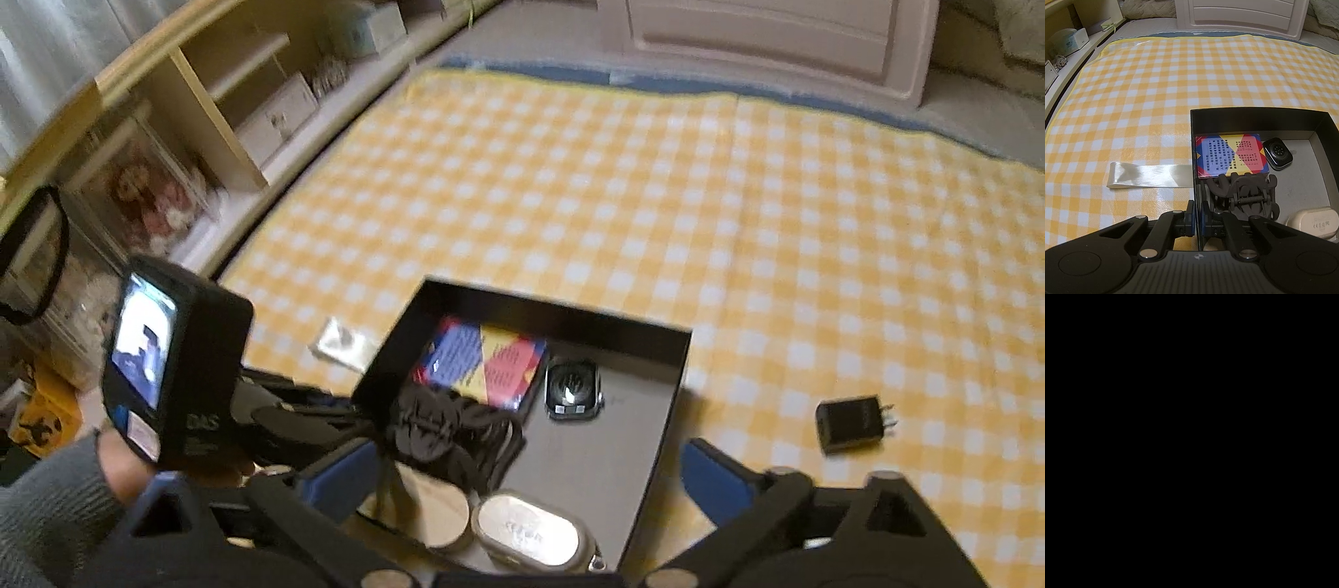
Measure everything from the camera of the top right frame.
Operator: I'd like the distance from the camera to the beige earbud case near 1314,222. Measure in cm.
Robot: 13.3 centimetres
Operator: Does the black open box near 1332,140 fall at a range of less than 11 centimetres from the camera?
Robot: No
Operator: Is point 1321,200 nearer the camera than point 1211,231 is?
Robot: No
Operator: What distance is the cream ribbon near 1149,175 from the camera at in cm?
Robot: 21.1 centimetres
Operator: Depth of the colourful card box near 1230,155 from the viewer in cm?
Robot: 20.7 centimetres
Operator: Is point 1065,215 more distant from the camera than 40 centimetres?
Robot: No
